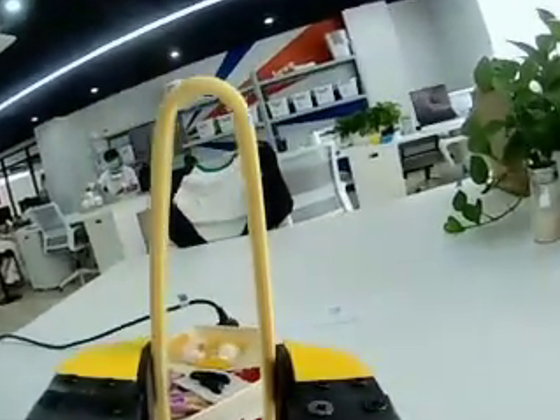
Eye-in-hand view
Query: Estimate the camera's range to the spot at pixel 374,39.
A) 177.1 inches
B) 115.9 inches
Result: A
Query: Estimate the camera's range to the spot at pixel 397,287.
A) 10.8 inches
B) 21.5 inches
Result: B
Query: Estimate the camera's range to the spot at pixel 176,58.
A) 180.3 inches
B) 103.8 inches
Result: A
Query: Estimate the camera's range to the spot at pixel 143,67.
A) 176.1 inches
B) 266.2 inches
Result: A
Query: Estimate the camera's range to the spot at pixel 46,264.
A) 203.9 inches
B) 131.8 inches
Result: B
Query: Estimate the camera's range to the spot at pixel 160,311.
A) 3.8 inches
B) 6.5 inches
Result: A
